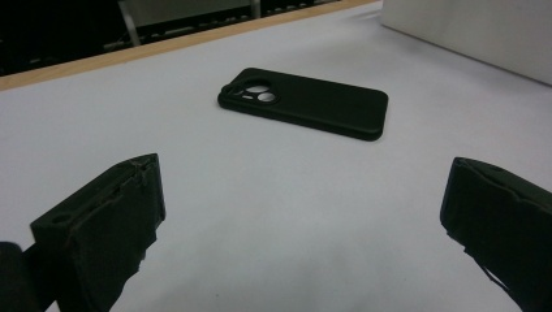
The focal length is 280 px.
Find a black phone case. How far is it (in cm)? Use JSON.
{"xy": [340, 108], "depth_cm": 26.8}
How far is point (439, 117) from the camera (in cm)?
27.4
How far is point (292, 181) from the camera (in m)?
0.215
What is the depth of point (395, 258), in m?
0.170
